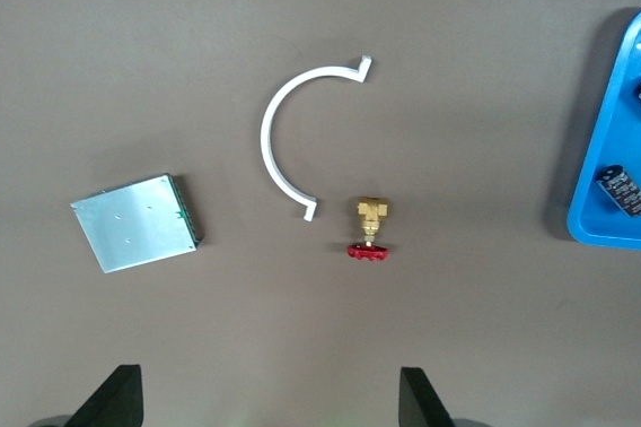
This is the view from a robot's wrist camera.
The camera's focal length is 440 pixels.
> Left/right offset of the white curved strip with respect to the end effector, in meters?
0.068 to the right
> how far ahead along the gripper direction is the white curved strip
Use meters. Leave out the unit.
0.329
> Tell me the up/down offset of the white curved strip relative to the end effector's line of sight in the wrist image. Use meters.
0.198 up
